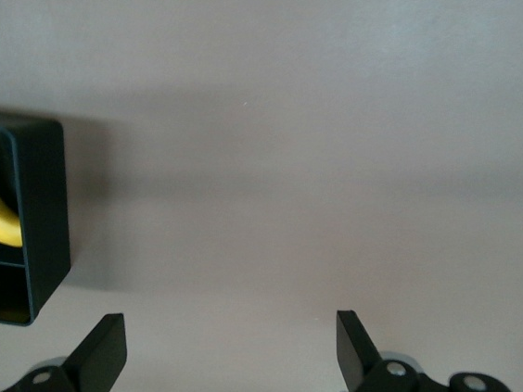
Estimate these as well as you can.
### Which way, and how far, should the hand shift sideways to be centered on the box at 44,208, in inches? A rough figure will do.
Left by 9 inches

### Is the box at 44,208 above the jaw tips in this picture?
Yes

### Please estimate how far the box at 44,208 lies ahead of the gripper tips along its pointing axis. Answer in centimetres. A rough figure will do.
26 centimetres

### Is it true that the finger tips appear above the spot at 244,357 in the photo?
Yes

